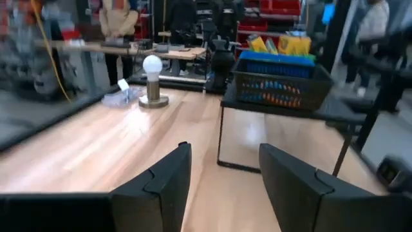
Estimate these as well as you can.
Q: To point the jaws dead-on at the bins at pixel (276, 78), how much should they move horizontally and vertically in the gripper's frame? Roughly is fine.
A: Right 98 mm / up 3 mm.
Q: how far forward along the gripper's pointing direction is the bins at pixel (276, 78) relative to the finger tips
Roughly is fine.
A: 233 mm.
